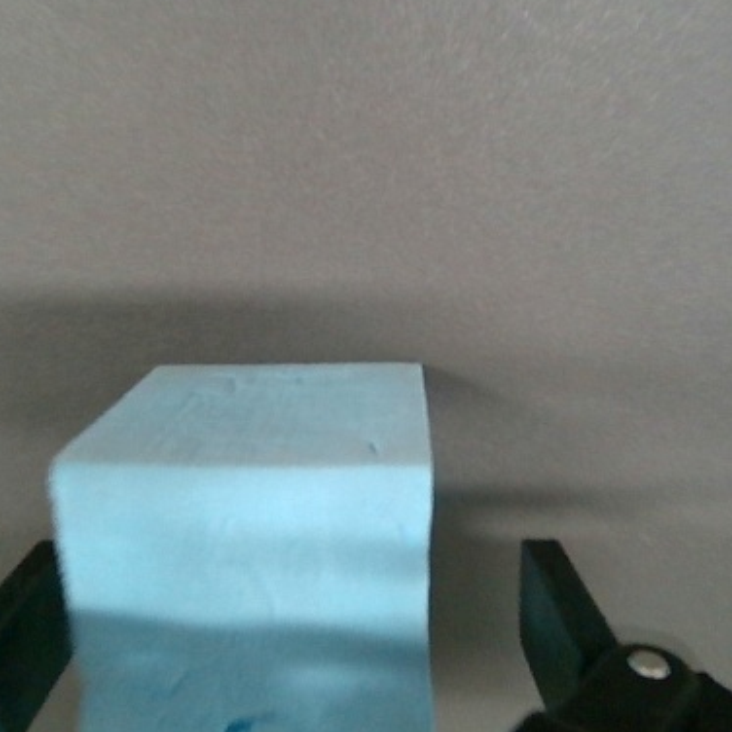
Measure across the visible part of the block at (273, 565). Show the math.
Actual span ≈ 5.6 cm
Edges: (64, 568), (428, 563)
Span in pixels = √((428 − 64)² + (568 − 563)²) = 364 px
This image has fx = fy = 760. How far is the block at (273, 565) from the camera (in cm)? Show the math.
Depth = focal length × actual span / span in pixels = 760 × 5.6 / 364 = 11.7 cm
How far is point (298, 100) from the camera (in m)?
0.159
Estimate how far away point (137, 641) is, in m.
0.117
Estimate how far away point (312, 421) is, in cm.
13.1
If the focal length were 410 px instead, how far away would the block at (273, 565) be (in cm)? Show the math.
Depth = focal length × actual span / span in pixels = 410 × 5.6 / 364 = 6.3 cm
